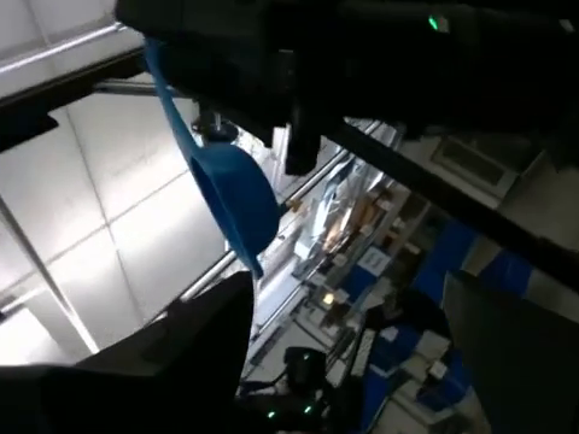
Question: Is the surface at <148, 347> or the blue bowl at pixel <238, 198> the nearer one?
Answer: the surface at <148, 347>

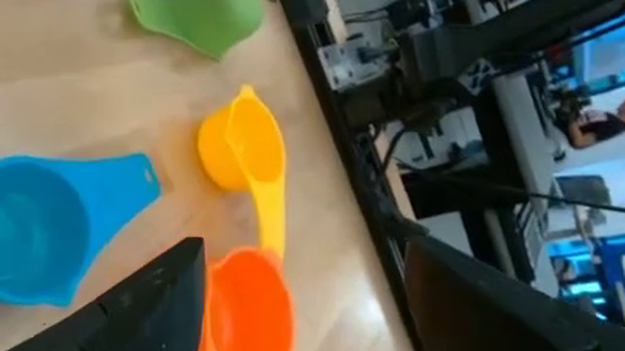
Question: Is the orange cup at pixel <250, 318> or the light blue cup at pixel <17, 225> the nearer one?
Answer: the light blue cup

